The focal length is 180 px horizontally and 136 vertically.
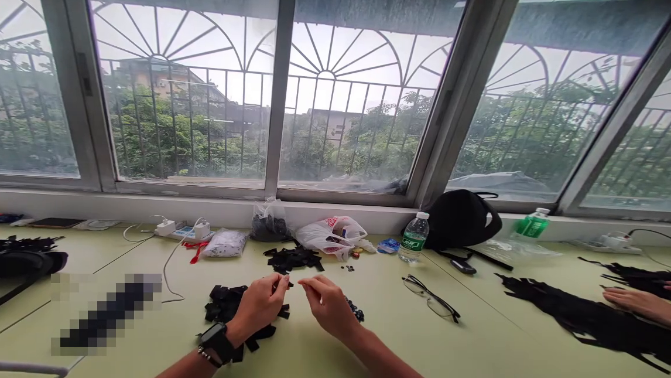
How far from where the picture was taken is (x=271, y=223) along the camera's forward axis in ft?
2.023

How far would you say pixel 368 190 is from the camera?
1.012 meters

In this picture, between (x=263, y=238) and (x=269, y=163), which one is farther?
(x=269, y=163)

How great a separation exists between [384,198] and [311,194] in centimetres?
37.2

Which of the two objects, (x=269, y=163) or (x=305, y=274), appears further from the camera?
(x=269, y=163)

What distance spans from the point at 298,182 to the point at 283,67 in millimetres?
732

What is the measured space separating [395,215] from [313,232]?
1.542ft

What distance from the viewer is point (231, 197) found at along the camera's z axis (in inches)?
29.65

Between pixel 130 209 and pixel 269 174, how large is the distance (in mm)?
1149

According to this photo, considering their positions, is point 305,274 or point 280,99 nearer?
point 305,274

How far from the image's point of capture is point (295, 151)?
21.322 ft

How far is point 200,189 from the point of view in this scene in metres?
0.700

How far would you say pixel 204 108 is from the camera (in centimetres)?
532.2

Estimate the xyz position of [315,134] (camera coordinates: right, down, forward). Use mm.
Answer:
(-700, -2401, 6000)

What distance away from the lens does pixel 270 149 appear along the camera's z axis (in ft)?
2.275

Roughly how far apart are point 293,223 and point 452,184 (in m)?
0.998

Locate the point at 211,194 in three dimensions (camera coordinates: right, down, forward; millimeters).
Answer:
(-546, 33, 716)

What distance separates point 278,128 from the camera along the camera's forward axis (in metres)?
0.669

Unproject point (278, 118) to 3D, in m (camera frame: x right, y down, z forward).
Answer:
(-0.216, -0.358, 0.656)

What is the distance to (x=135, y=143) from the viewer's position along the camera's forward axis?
4.019 meters

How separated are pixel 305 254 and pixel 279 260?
0.100 metres
